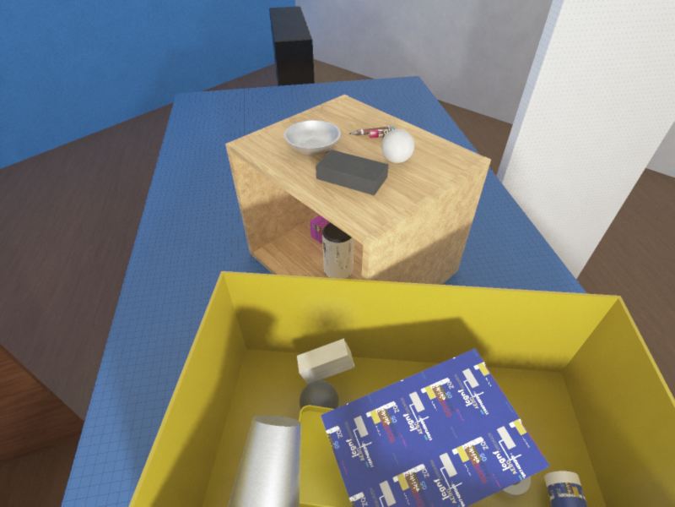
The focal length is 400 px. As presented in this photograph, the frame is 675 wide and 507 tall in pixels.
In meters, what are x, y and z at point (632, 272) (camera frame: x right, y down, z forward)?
(1.469, 0.095, 2.014)

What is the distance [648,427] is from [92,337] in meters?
1.931

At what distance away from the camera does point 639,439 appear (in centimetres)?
53.1

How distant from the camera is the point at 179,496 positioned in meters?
0.514

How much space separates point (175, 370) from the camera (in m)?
0.755

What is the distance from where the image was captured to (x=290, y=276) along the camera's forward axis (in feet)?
2.048

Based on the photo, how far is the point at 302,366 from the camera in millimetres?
674

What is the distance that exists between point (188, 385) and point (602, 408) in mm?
605

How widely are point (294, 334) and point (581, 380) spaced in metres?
0.493

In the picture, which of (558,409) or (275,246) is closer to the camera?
(558,409)

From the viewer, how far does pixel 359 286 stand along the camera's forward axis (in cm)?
62.3

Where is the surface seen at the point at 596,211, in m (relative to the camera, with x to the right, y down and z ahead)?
(1.042, -0.168, 1.629)

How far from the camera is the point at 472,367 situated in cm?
56.6

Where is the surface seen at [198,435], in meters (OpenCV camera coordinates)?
(-0.195, 0.255, 0.567)

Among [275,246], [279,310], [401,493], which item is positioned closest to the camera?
[401,493]

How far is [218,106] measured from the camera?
1530 millimetres

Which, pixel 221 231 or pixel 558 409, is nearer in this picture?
pixel 558 409

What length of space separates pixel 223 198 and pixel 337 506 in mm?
839

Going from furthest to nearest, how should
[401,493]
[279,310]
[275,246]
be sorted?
[275,246] > [279,310] > [401,493]

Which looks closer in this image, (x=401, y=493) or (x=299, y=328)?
(x=401, y=493)

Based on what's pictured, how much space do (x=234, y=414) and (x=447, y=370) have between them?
370 mm

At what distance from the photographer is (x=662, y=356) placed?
5.519ft

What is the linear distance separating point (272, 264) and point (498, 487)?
0.619 metres
